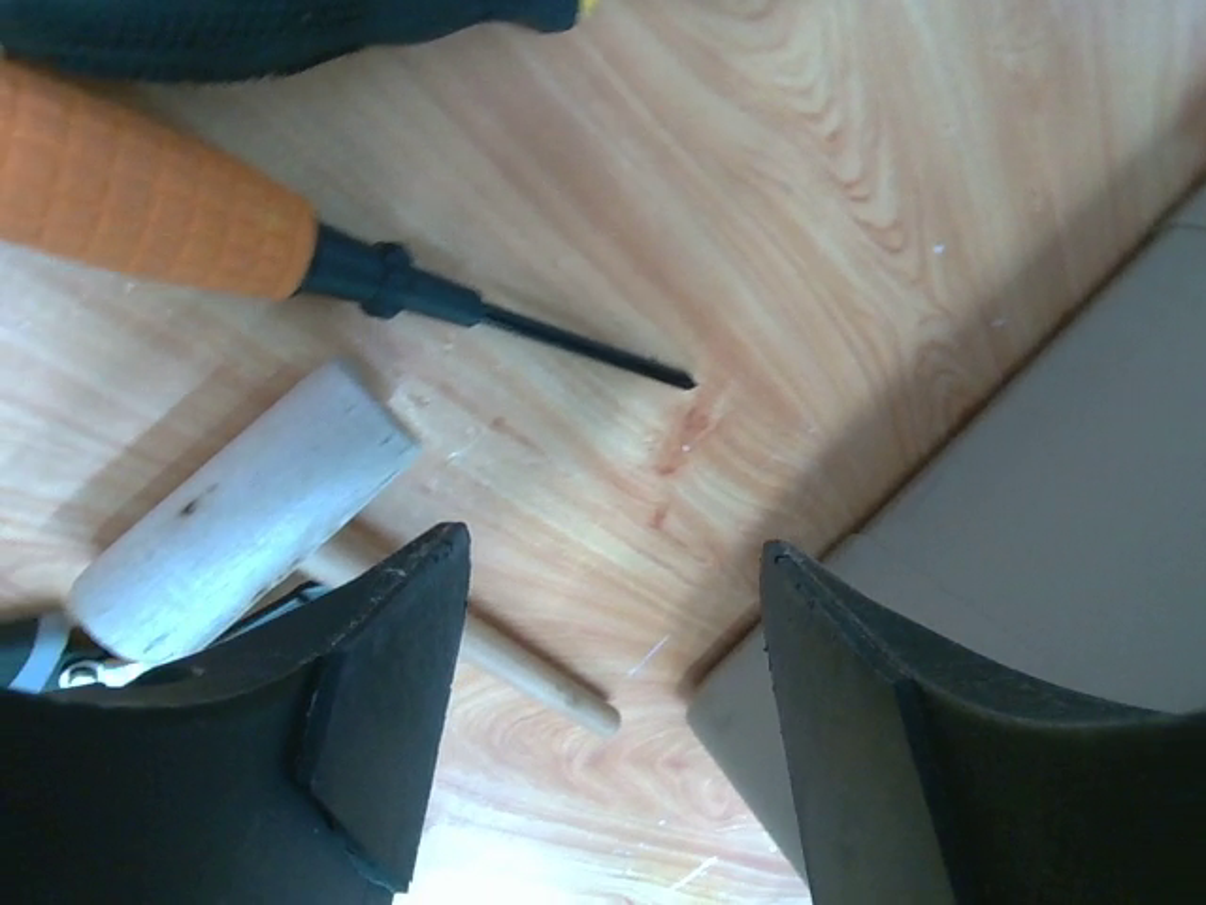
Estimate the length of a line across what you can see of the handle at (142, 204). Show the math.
Actual span ≈ 2.5 cm
Endpoints: (123, 273), (166, 126)
Apparent span = √((166 - 123)² + (273 - 126)²) = 153 px
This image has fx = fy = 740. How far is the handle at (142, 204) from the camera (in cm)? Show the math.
Depth = focal length · actual span / apparent span = 740 · 2.5 / 153 = 12.1 cm
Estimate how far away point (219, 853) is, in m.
0.064
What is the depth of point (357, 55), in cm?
14.3
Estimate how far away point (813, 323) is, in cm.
24.8
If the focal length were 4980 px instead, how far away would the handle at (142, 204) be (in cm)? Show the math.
Depth = focal length · actual span / apparent span = 4980 · 2.5 / 153 = 81.4 cm
